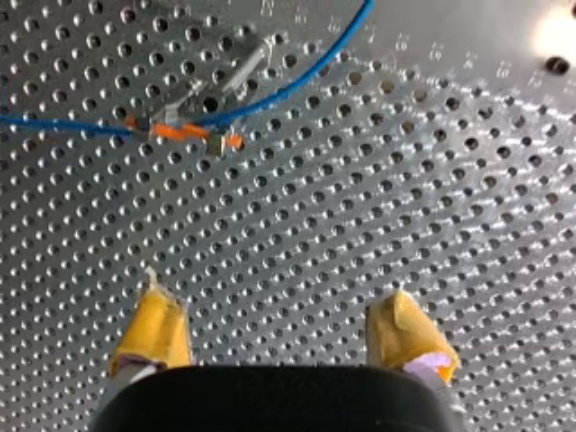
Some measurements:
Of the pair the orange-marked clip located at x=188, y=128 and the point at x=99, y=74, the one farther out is the point at x=99, y=74.
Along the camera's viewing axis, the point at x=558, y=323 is 15.3 inches out.
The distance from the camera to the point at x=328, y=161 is 13.9 inches.
